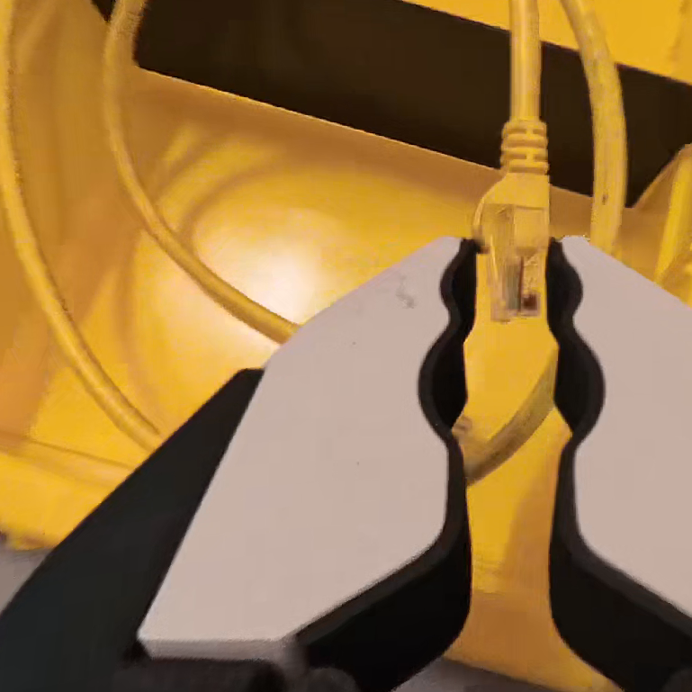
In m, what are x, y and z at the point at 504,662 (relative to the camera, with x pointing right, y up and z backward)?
(0.039, -0.074, -0.171)

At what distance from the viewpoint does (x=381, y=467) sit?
0.083 metres

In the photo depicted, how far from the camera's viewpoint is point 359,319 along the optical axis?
0.349 feet

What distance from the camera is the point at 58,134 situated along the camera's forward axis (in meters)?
0.246

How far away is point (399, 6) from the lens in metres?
0.189

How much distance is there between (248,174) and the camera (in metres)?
0.266

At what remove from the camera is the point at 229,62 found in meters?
0.250

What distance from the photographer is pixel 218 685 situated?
0.067 m

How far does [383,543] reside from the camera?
0.075m

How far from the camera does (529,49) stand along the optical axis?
0.131 meters
